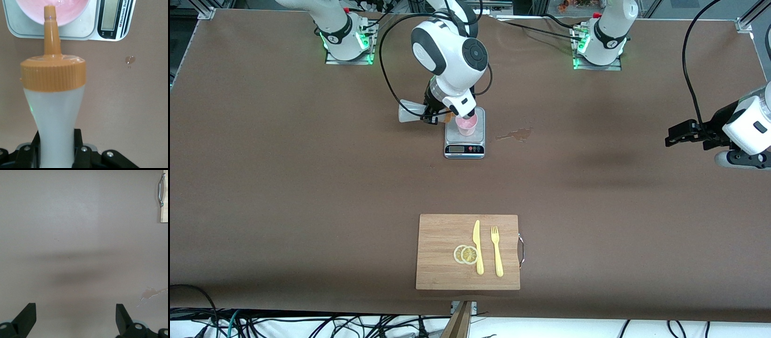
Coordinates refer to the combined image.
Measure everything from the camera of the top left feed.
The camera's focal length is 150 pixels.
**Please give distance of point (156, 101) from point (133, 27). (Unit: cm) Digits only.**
18.6

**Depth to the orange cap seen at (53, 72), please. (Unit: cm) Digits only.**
10.1

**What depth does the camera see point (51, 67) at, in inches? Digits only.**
3.9

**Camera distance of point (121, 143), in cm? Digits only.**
45.4

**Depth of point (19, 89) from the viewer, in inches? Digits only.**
13.8

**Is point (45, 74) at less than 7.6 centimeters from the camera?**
No

